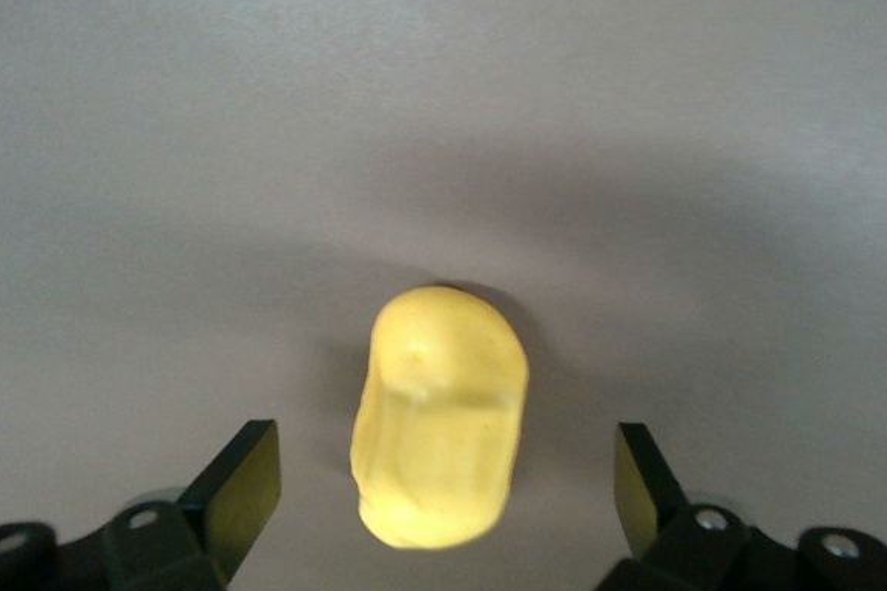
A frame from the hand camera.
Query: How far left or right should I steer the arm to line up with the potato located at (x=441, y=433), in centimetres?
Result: 0.2 cm left
